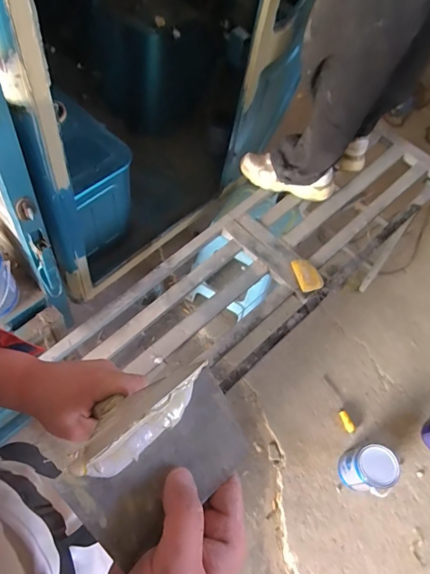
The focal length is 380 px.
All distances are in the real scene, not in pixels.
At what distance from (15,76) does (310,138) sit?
0.766m

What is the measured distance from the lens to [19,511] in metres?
0.311

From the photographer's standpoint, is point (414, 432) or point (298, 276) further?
point (414, 432)

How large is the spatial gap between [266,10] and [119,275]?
84.6 cm

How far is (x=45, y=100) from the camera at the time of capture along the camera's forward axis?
0.709 metres

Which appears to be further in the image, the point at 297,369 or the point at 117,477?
the point at 297,369

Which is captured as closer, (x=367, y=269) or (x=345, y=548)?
(x=345, y=548)

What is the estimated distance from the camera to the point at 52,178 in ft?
2.756

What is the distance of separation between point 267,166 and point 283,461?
114.2 centimetres

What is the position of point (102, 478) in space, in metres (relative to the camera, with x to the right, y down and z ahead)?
(-0.071, 0.120, 0.219)

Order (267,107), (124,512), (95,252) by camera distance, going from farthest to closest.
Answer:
(267,107), (95,252), (124,512)

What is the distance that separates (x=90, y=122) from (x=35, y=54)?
675 mm

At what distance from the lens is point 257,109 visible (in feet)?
4.647

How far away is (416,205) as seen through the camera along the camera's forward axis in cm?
133.1

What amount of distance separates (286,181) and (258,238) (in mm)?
190

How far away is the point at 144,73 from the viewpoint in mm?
1579

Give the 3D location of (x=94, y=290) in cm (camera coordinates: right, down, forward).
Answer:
(-42.3, 2.1, 130.2)

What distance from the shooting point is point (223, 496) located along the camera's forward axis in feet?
0.780

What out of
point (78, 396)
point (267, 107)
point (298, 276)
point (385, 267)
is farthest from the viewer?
point (385, 267)

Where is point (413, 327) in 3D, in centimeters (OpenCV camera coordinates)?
(91.6, 21.4, 192.8)

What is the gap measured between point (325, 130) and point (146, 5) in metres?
0.932

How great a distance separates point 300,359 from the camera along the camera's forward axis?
70.55 inches

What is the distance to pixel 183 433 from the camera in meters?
0.248
